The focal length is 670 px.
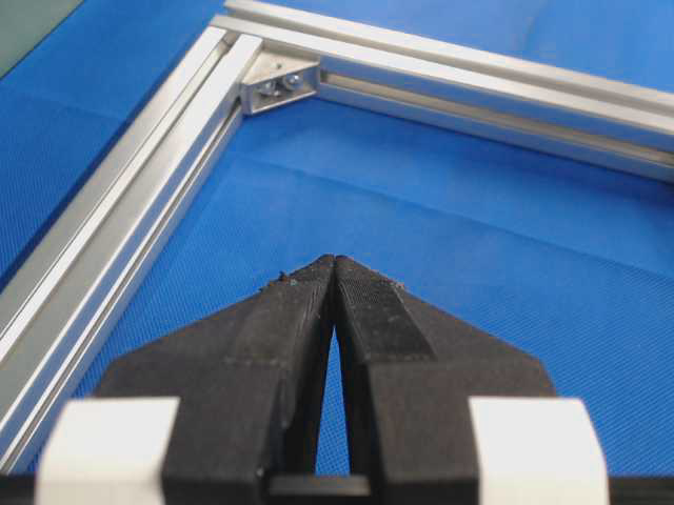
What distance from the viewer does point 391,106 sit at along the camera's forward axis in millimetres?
323

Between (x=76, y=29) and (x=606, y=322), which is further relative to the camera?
(x=76, y=29)

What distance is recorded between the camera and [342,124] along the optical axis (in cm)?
32.4

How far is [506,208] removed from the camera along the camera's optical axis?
29.3cm

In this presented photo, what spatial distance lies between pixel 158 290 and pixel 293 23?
0.161 metres

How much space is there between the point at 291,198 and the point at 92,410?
22.9cm

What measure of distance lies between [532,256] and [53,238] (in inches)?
7.42

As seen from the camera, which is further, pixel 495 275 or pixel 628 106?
pixel 628 106

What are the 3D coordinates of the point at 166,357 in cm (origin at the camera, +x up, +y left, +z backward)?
(-1.2, 1.8, -7.6)

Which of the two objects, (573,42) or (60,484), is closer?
(60,484)

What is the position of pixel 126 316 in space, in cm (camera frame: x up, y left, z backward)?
(-2.6, 7.4, -25.1)

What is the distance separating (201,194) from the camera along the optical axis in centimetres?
29.2

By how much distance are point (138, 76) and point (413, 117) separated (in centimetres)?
14.1

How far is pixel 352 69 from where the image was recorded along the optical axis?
0.323 m

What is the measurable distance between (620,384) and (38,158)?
0.261 meters

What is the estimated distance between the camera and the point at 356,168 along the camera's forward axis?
0.305 meters

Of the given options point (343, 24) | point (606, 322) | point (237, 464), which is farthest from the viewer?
point (343, 24)

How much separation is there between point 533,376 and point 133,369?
0.141ft

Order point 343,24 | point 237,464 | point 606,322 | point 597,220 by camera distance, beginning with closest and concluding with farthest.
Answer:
point 237,464
point 606,322
point 597,220
point 343,24

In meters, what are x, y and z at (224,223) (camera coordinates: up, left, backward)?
(0.010, 0.042, -0.282)

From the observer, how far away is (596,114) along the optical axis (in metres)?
0.291

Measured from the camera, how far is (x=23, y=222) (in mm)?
279

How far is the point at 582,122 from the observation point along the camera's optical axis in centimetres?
29.8
